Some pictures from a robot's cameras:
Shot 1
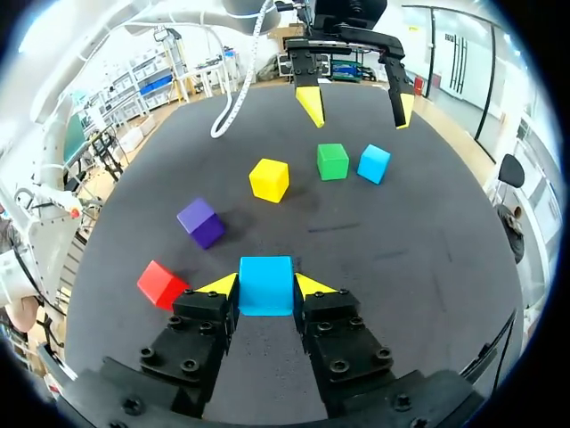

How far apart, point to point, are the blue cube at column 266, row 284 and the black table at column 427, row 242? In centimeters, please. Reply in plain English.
Straight line: 16.9 centimeters.

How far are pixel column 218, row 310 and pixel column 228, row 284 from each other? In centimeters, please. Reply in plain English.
Just about 2.8 centimeters.

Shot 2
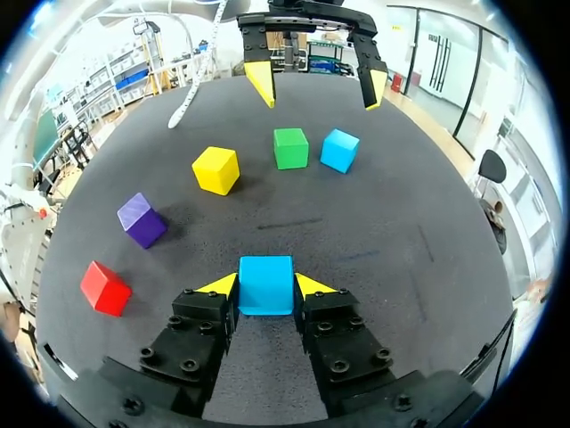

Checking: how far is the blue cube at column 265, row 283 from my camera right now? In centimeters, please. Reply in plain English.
It's 9.3 centimeters away.

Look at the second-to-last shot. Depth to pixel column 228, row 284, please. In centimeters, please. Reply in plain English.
Around 8.9 centimeters.

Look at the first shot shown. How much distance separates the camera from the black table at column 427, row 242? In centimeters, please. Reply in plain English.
The depth is 14.1 centimeters.

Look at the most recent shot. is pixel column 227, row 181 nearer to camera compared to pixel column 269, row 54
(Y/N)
N

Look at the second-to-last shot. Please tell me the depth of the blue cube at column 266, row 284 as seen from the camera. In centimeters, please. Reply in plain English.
Close to 9.3 centimeters.

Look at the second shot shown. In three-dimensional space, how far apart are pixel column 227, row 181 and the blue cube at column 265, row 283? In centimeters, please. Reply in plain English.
Straight line: 10.2 centimeters.

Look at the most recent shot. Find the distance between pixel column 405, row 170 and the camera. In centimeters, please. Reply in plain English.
I'd say 18.7 centimeters.

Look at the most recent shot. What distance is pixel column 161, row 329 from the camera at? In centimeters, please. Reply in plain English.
9.6 centimeters.

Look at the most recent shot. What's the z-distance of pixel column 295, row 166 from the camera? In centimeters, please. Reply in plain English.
It's roughly 18.6 centimeters from the lens.

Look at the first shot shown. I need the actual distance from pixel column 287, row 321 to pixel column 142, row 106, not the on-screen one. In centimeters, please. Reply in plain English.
About 496.2 centimeters, straight-line.

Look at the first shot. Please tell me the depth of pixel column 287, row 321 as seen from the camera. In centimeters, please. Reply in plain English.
It's 12.3 centimeters away.

